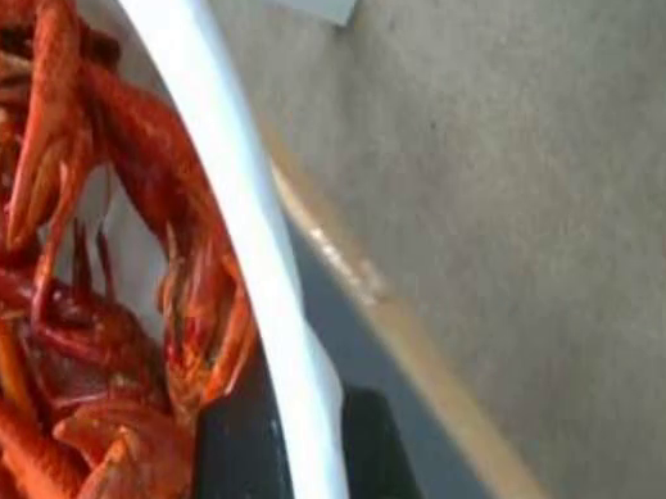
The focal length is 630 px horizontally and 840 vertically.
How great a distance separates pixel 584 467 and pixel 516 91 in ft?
1.332

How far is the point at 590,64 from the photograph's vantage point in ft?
2.986

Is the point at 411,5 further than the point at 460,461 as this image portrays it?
Yes

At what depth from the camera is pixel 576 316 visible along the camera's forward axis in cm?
91.3

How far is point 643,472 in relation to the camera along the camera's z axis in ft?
2.851

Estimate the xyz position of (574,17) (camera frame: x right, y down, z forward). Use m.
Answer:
(0.317, -0.230, 0.924)

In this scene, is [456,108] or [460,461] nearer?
[460,461]

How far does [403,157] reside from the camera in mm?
1056

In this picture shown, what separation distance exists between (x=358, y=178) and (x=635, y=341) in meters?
0.448

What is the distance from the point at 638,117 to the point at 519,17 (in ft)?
0.637

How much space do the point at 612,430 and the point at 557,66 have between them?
0.378 meters

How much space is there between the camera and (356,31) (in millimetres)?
1093

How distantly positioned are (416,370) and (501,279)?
0.769 meters

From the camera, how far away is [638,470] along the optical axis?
0.872 meters

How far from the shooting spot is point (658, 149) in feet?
2.815

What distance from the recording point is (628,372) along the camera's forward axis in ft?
2.886

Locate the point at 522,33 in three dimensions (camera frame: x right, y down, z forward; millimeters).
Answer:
(262, -225, 960)

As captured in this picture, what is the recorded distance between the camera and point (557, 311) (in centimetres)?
92.7

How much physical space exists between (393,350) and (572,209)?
752mm

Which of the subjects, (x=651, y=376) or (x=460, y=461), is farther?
(x=651, y=376)

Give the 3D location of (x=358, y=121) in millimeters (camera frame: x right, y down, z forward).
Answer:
(39, -159, 1089)
